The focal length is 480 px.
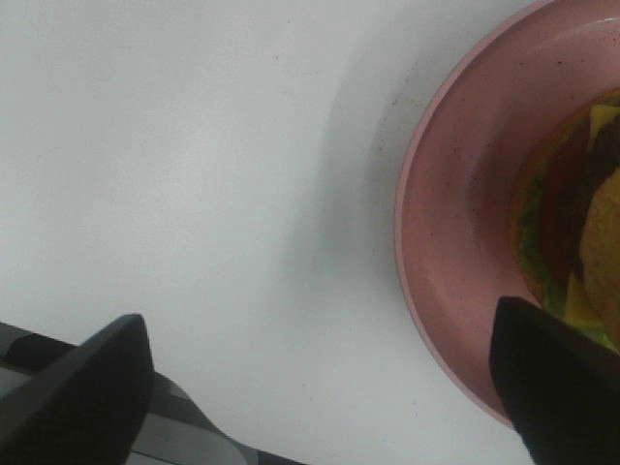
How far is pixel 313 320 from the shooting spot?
241 millimetres

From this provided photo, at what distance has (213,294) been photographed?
9.43 inches

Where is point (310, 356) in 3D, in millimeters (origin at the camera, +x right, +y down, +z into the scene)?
(0, 71, 244)

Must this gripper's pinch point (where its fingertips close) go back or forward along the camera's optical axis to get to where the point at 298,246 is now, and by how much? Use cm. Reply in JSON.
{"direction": "forward", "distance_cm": 11.5}

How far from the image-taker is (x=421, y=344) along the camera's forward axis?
0.243 metres

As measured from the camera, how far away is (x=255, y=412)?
0.816ft

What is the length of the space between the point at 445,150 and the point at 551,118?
49mm

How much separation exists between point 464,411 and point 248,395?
11.0cm

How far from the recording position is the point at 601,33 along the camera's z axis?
8.25 inches

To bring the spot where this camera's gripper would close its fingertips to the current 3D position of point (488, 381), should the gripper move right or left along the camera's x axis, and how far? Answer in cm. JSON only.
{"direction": "right", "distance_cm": 4.2}

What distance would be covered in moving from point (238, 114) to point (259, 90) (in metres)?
0.015

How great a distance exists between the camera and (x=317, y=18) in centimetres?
22.0

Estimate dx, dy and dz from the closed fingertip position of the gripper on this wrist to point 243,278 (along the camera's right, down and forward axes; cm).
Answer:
(-3.3, 0.0, 11.8)

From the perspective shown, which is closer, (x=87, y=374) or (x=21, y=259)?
(x=87, y=374)

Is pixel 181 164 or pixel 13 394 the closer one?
pixel 13 394

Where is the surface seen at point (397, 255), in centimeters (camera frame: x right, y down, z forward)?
(3.8, 1.8, 21.3)

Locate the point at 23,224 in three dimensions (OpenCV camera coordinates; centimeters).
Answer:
(-13.7, 0.4, 23.5)

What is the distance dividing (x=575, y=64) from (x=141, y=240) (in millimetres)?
213

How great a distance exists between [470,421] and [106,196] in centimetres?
21.3

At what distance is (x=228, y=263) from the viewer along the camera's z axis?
237 millimetres

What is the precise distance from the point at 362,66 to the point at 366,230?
77 mm

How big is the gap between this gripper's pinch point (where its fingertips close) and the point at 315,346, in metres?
0.128

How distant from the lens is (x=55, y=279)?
239 millimetres

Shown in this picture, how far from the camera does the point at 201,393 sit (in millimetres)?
248
